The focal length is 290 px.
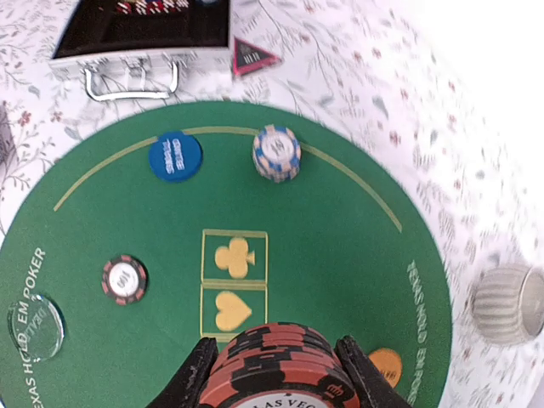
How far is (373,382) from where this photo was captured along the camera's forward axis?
0.062 meters

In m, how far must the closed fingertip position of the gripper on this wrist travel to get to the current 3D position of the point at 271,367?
0.038

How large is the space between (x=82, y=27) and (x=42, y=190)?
0.643 ft

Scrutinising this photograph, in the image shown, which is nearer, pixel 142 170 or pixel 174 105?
pixel 142 170

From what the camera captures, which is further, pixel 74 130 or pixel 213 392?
pixel 74 130

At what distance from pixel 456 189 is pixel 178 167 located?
324 millimetres

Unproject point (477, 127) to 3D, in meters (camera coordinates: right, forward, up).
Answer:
(0.321, 0.368, 0.117)

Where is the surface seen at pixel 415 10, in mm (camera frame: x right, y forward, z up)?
(242, 378, 326)

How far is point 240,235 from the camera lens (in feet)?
0.801

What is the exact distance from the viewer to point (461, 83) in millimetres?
391

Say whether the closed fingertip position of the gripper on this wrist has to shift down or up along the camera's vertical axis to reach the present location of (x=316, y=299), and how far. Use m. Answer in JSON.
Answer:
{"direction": "down", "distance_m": 0.033}

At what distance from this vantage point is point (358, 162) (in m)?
0.293

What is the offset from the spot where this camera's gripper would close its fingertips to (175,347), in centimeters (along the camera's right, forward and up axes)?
(-8.1, 11.3, -6.5)

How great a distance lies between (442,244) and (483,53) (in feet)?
1.036

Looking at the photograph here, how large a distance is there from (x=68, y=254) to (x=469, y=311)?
16.88 inches

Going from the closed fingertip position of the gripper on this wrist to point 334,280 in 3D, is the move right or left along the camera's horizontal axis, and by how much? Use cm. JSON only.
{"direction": "right", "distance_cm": 5.4}

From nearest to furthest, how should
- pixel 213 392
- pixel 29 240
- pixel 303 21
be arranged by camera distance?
pixel 213 392 < pixel 29 240 < pixel 303 21

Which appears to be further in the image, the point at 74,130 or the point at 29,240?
the point at 74,130

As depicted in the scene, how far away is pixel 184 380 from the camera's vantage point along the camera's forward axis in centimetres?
6.5

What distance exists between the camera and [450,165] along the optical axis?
12.90 inches

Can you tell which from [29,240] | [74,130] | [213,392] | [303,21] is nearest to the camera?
[213,392]

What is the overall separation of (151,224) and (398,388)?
0.285 metres

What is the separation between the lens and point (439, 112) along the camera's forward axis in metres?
0.351

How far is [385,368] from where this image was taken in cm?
23.5

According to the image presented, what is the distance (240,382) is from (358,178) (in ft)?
0.840

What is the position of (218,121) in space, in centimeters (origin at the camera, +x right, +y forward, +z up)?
(-5.3, 27.0, 7.8)

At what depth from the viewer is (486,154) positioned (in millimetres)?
357
